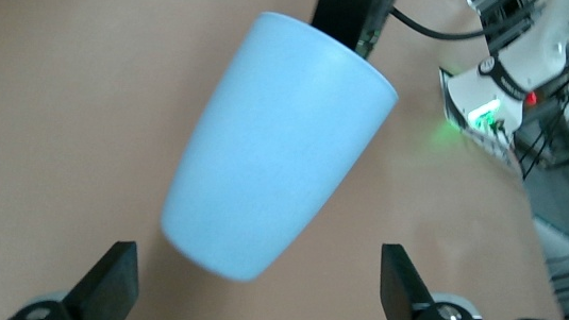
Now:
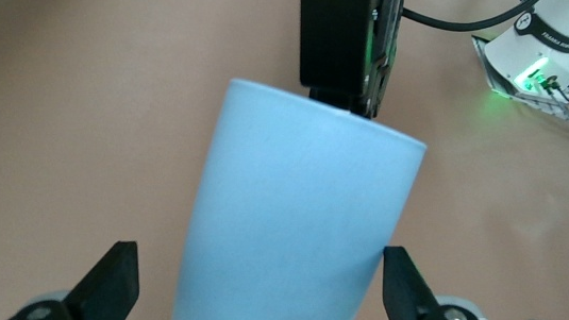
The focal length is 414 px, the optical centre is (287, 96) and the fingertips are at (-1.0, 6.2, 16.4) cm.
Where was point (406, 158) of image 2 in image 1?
[383, 99]
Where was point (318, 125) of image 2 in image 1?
[328, 56]
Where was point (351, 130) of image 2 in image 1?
[352, 64]
